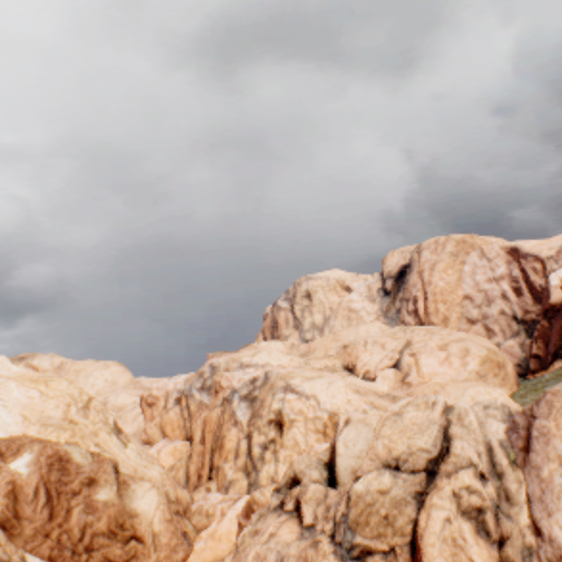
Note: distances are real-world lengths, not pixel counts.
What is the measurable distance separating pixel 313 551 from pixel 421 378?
6061 cm

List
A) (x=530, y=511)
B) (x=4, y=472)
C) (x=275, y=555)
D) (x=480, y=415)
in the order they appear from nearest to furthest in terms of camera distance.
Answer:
(x=530, y=511) < (x=275, y=555) < (x=480, y=415) < (x=4, y=472)

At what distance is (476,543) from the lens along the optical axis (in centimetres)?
1553

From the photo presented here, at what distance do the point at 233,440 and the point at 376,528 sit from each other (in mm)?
50589

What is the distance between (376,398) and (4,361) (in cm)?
3768

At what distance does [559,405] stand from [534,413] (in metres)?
0.85

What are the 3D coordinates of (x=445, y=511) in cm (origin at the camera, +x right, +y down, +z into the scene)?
(441, 600, 1644)

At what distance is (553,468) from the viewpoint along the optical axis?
1722cm

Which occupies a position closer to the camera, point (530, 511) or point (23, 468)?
point (530, 511)

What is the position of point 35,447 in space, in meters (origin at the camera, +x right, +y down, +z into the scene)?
(-15.75, 10.70, 42.62)

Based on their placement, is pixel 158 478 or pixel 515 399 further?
pixel 515 399

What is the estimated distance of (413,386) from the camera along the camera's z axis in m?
76.7

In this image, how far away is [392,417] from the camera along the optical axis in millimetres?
19520

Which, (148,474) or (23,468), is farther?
(148,474)

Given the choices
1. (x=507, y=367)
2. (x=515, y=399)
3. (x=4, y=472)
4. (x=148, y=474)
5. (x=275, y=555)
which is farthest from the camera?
(x=507, y=367)

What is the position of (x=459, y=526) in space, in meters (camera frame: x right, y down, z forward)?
(4.65, 6.24, 16.04)

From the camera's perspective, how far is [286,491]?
24.1 metres

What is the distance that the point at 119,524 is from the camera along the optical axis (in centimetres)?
4512

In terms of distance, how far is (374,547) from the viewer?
1813 centimetres

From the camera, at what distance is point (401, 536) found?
58.0ft

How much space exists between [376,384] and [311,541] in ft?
202

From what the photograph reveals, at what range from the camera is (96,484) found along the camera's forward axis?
4556 cm

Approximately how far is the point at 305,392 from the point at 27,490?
31100 millimetres
